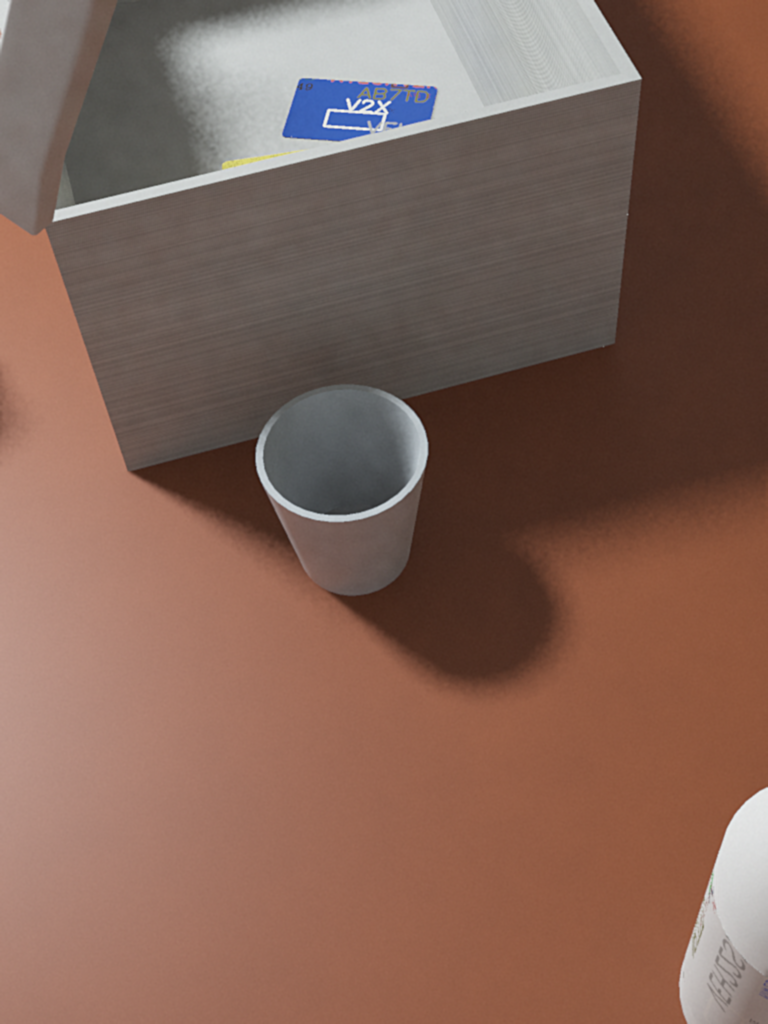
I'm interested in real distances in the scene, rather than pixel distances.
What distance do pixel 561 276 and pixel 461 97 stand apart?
21.8 centimetres

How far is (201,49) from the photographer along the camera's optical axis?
3.038ft

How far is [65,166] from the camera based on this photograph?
86.1 cm

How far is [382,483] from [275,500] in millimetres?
83

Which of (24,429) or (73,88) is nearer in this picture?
(73,88)

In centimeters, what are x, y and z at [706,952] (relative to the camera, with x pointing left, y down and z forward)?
(-11.2, 15.3, 51.2)

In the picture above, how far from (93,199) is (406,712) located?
37.9 cm

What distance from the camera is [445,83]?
0.893 m

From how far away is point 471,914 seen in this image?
60.0 cm

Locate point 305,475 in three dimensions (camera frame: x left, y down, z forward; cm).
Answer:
(3.7, -1.7, 68.9)

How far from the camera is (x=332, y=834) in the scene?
623 millimetres

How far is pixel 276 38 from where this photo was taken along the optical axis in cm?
92.8

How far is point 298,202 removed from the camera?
2.073 feet

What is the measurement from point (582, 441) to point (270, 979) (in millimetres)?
302

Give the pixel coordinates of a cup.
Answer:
(345, 474)

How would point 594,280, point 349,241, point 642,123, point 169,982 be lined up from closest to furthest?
point 169,982 < point 349,241 < point 594,280 < point 642,123

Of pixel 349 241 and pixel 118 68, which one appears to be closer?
pixel 349 241

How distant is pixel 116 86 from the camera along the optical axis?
91.0cm
